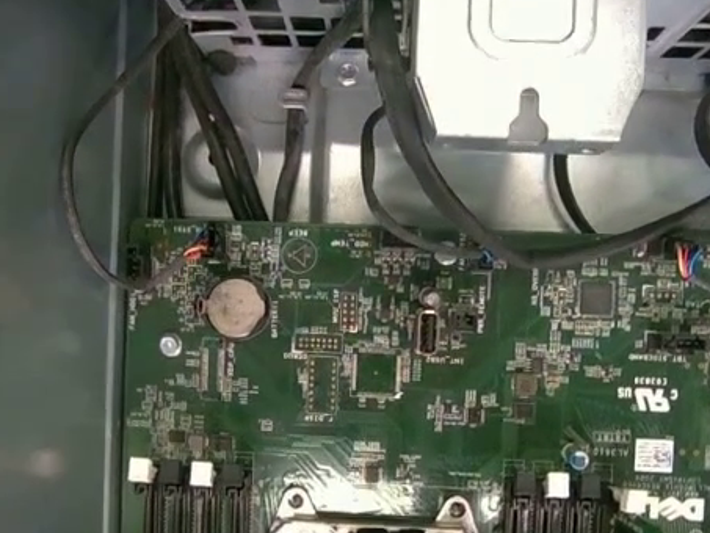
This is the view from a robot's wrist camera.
Q: what's the real distance the metal drive cage at [532, 27] to the surface at [141, 519]
Measure in millimeters. No need to be exact.
A: 195
Q: what's the real distance the surface at [96, 47] to the surface at [19, 224]
Measure in millimeters. No need to be exact.
A: 70
Q: what's the real distance the surface at [469, 30] to the surface at [439, 3]
Measure in millimeters. No need to be exact.
A: 8
Q: what's the real distance the surface at [637, 270] to the surface at [5, 445]
Measure in millimeters. No need to be exact.
A: 198
Q: The metal drive cage at [532, 27] or the surface at [141, 519], farther from camera?
A: surface at [141, 519]
Q: Estimate how far from the lens the surface at [637, 270] is. Measure in millimeters. No need to be exact.
A: 211
Q: I'd like the distance from the camera to the surface at [439, 3]. Measure in millimeters. No need to be exact.
A: 136
